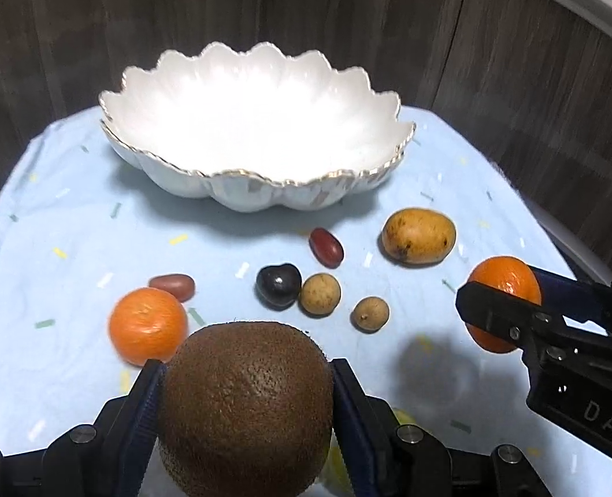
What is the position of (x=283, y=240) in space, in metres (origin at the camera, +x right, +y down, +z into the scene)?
(-0.017, -0.006, 0.270)

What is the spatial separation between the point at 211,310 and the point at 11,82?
1.414ft

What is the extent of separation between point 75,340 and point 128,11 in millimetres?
491

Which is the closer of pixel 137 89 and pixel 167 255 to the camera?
pixel 167 255

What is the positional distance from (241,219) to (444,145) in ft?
0.99

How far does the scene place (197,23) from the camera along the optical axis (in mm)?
518

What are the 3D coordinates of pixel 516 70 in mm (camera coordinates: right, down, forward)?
(319, -260, 404)

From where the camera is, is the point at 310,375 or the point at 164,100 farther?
the point at 164,100

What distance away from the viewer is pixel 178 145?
1.061ft

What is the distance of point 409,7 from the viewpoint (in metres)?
0.45

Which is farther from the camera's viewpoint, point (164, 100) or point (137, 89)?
point (164, 100)

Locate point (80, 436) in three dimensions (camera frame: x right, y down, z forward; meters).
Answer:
(-0.049, 0.042, 0.060)

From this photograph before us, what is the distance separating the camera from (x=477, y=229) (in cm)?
32.7

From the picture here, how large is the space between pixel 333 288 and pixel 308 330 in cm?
3.1

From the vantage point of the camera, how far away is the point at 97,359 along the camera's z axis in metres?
0.17

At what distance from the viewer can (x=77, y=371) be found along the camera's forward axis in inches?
6.51

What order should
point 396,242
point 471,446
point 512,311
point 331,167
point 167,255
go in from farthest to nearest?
1. point 331,167
2. point 396,242
3. point 167,255
4. point 471,446
5. point 512,311

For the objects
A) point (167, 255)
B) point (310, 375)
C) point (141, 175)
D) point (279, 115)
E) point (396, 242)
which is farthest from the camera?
point (279, 115)

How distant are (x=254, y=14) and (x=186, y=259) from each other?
60.9cm

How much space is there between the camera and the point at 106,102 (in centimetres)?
25.6

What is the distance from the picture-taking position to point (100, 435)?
6.3 centimetres

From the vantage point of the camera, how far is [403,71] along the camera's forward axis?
20.72 inches

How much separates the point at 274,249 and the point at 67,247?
0.16 metres
